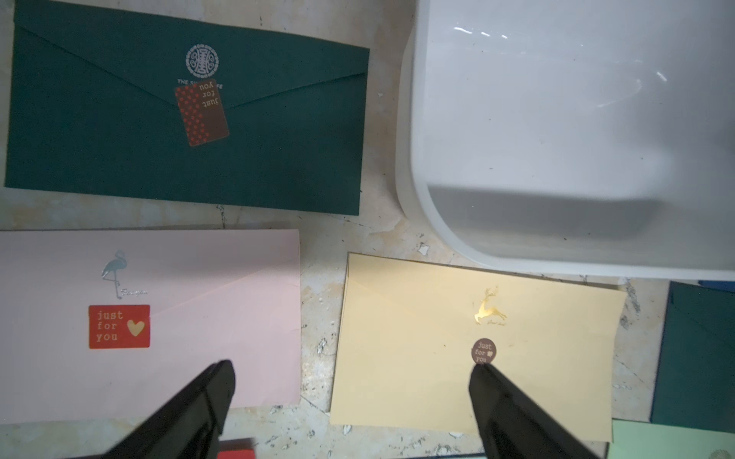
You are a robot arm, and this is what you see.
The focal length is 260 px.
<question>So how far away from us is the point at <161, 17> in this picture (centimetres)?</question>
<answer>16.8</answer>
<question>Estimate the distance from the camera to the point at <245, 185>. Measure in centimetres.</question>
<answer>17.3</answer>
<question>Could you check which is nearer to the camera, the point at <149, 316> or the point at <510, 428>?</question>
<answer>point at <510, 428></answer>
